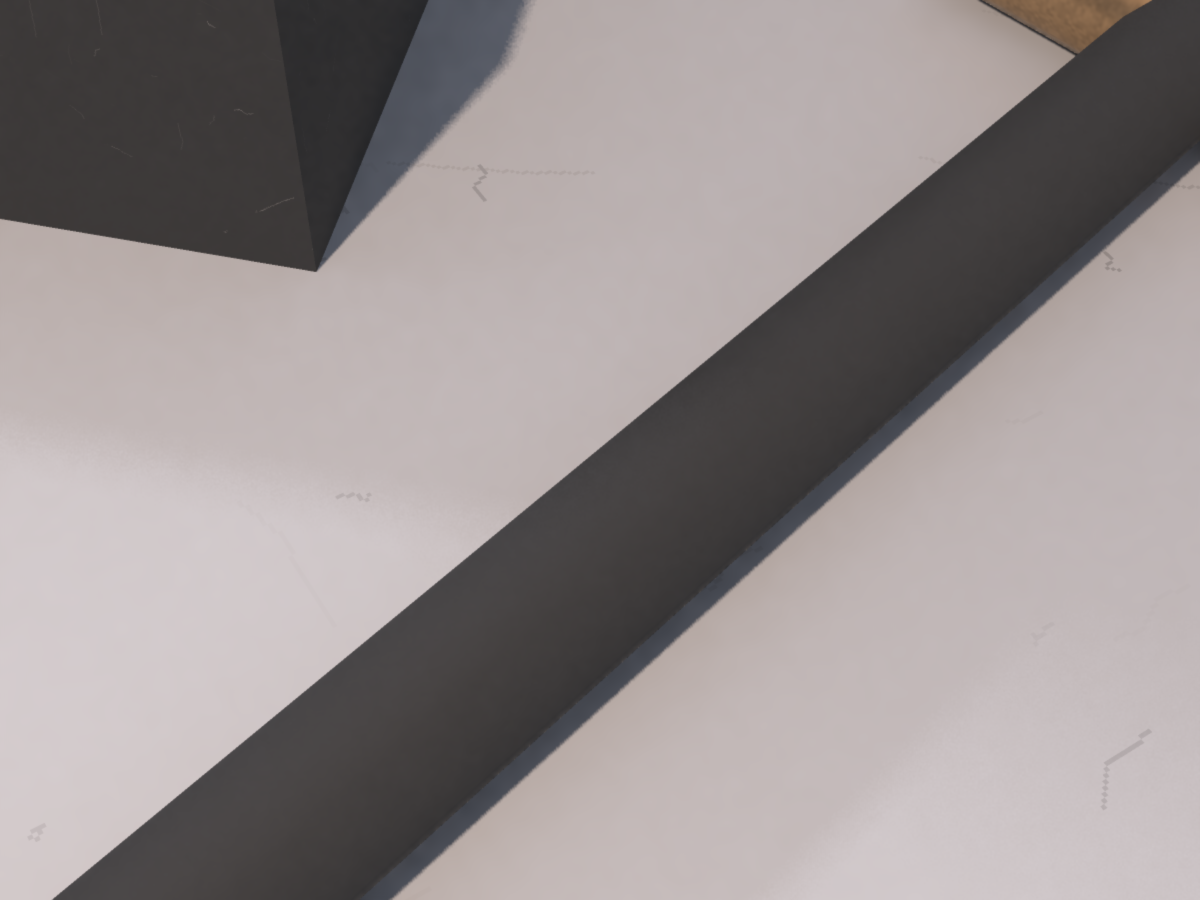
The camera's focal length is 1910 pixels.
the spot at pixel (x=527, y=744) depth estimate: 255 millimetres
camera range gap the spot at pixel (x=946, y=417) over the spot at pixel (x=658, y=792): 40 millimetres
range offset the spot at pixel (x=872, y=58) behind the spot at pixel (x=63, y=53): 62 millimetres
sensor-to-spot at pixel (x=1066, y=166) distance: 303 millimetres
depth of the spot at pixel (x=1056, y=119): 307 millimetres
